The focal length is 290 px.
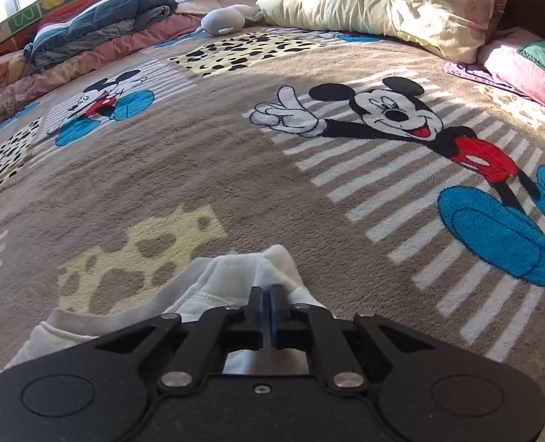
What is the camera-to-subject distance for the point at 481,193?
197mm

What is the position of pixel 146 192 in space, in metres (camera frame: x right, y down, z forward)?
(-0.108, -0.025, 0.232)

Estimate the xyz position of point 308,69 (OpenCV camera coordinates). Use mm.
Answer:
(56, -228, 390)

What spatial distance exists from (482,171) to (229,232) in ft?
0.773

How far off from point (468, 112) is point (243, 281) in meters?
0.351

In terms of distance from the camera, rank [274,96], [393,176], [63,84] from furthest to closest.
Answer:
[63,84], [274,96], [393,176]

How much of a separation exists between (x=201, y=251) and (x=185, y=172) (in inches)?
3.53

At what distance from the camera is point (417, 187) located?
0.209m

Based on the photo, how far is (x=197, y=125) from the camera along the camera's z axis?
29.9 centimetres

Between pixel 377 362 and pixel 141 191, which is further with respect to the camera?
pixel 141 191

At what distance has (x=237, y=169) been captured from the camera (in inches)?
9.44

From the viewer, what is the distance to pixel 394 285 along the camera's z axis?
15.7 cm

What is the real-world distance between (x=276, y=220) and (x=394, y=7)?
1.750ft

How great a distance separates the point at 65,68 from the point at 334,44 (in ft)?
2.691

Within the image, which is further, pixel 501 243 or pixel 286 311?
pixel 501 243

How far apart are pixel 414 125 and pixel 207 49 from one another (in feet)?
1.617

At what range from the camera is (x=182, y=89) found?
39.2cm

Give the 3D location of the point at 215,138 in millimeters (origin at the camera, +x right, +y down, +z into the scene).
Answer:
(-56, -83, 276)

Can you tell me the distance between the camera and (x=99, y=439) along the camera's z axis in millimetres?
35

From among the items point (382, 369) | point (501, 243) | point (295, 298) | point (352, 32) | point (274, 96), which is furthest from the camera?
point (352, 32)

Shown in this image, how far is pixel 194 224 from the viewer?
20.3 centimetres

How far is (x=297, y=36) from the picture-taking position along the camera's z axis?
0.563m

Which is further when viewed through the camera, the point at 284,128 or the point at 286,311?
the point at 284,128
